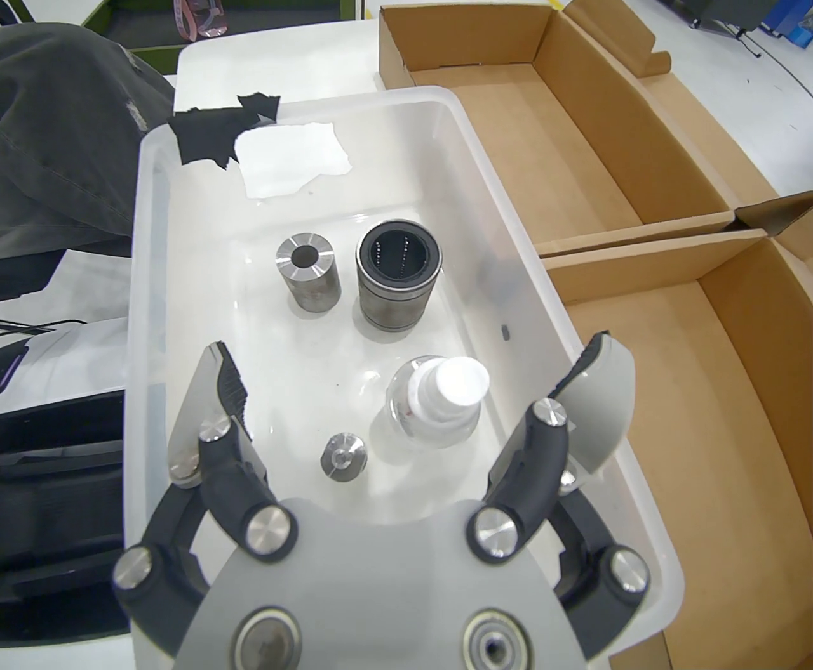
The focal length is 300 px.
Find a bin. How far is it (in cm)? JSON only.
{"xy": [140, 266], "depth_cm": 14.2}
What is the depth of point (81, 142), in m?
0.32
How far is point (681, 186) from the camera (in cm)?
24.5
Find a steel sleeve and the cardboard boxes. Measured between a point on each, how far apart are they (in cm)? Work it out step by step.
Steel sleeve: at (309, 276), depth ≈ 19.5 cm
Cardboard boxes: at (552, 158), depth ≈ 31.2 cm
Offset in the image plane ≈ 26.5 cm
Depth offset = 31.2 - 19.5 = 11.7 cm
Total distance = sqrt(offset in the image plane^2 + depth offset^2) = sqrt(26.5^2 + 11.7^2) = 29.0 cm
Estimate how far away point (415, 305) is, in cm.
19.6
